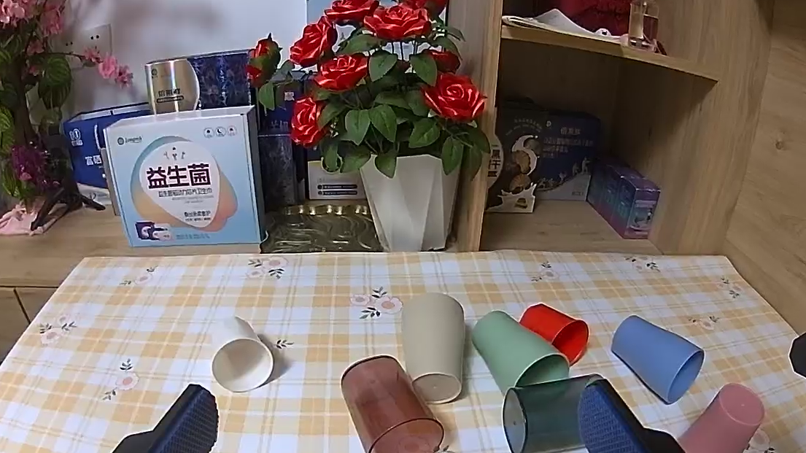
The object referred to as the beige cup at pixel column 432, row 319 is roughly 12.0 cm long.
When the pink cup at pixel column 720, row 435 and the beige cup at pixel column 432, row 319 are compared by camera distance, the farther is the beige cup.
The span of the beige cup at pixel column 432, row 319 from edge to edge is 6.3 cm.
